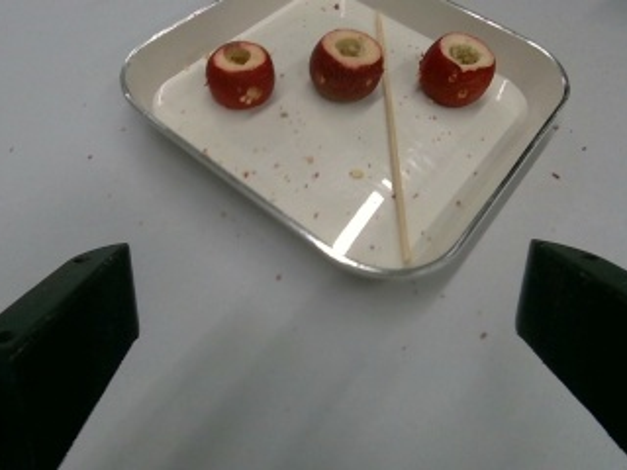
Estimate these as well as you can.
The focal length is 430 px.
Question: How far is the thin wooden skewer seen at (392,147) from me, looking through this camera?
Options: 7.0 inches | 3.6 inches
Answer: 7.0 inches

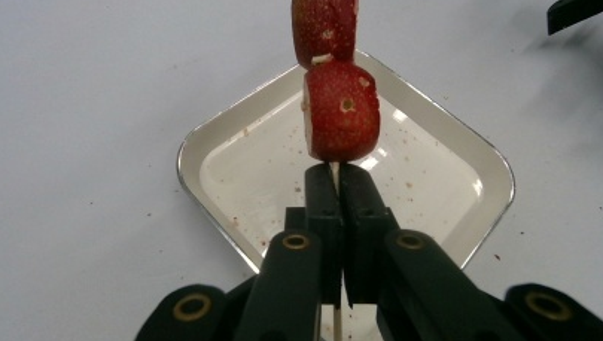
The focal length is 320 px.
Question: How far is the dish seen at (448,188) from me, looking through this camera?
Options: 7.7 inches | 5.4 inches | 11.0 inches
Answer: 7.7 inches

